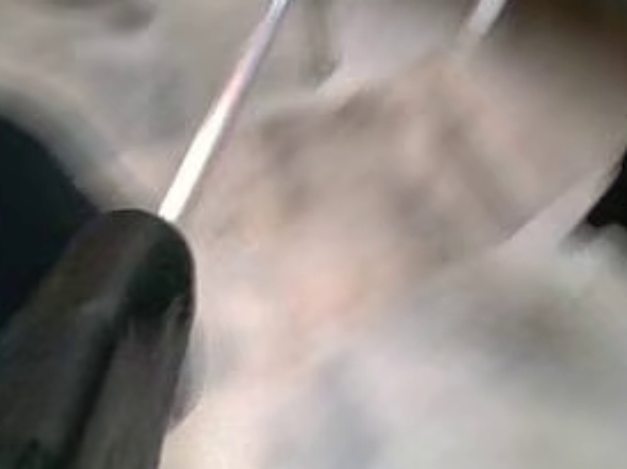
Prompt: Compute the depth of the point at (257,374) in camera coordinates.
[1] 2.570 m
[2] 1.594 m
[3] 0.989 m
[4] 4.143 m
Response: [3]

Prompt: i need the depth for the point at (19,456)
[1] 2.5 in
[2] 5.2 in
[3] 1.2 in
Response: [1]

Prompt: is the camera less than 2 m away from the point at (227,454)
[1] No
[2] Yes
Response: [2]

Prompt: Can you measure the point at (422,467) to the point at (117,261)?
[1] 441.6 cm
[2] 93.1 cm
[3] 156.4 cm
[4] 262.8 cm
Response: [2]

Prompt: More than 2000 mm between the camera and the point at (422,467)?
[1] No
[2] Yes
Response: [1]

